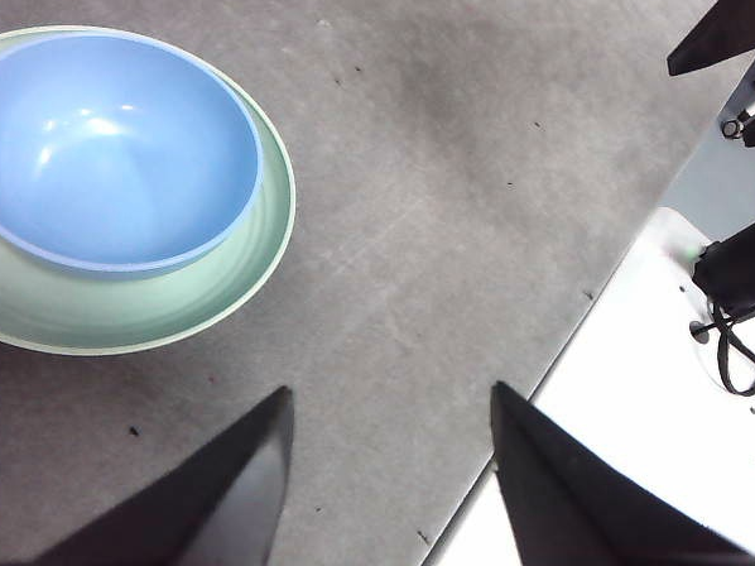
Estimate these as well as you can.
### If I poke the green plate @ x=41, y=307 on its right side, will it slide toward the centre of the photo?
no

### Ignoring the half of the frame that the part of the blue bowl @ x=123, y=152 is in, which half remains to look at, right or left?
right

### To fix the centring error on the blue bowl @ x=123, y=152, should the camera be rotated right or left?
left

